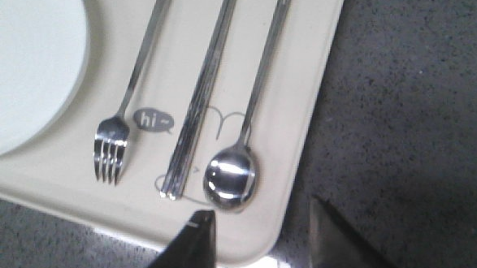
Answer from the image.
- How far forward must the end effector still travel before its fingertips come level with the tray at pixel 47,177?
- Roughly 0.171 meters
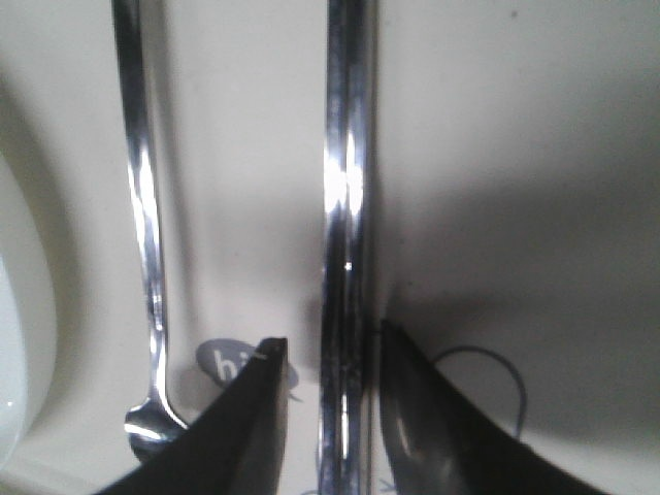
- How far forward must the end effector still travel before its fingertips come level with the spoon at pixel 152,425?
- Roughly 0.018 meters
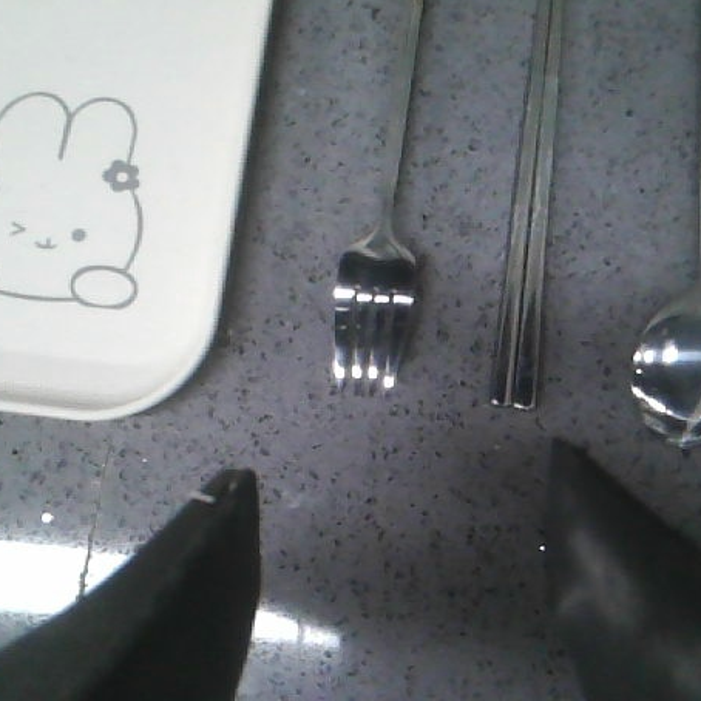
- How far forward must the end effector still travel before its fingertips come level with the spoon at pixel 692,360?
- Roughly 0.122 meters
